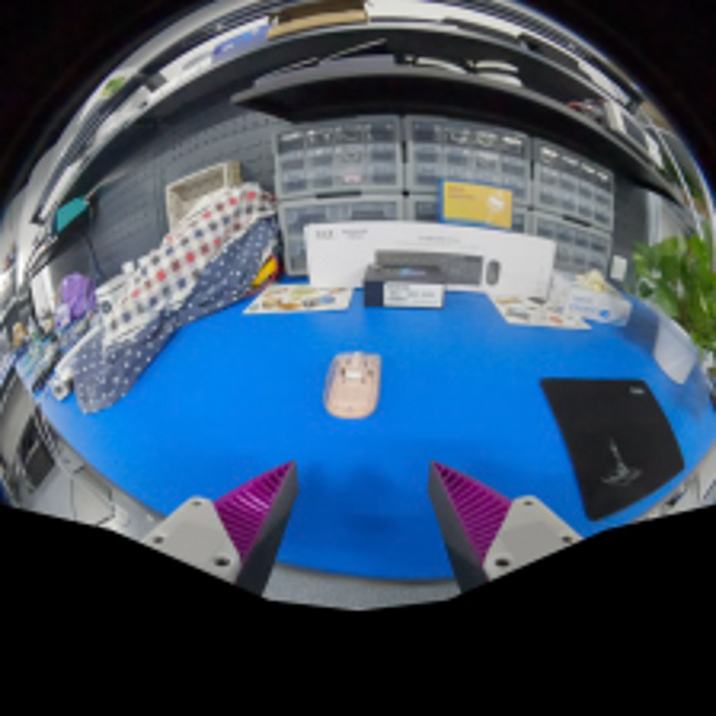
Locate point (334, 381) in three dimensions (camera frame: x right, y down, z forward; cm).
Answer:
(-2.8, 2.8, 31.2)

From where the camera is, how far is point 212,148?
59.7 cm

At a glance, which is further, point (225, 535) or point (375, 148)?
point (375, 148)

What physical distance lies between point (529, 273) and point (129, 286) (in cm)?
85.9

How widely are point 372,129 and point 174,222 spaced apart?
2.201 feet

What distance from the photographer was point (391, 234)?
51.0cm

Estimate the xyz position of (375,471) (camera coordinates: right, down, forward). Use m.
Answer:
(0.015, 0.099, 0.228)

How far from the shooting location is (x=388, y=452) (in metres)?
0.245

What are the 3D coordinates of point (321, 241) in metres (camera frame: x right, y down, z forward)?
(-0.077, -0.237, 0.537)

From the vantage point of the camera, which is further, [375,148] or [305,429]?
[375,148]

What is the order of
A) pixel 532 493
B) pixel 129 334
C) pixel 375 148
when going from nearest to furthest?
pixel 532 493, pixel 129 334, pixel 375 148

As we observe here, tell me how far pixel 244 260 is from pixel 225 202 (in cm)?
15.8

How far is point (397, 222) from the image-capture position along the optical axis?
0.548 metres

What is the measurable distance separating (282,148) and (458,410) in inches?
24.51

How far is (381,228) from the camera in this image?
0.506 m

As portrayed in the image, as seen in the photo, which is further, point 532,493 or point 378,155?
point 378,155

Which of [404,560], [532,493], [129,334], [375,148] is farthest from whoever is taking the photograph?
[375,148]

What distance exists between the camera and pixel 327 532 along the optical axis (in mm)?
181

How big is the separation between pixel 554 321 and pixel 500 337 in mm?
163

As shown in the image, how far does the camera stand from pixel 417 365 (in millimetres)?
353

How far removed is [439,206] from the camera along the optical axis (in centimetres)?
47.5

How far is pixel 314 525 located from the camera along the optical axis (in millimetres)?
186

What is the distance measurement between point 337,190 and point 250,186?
0.754ft
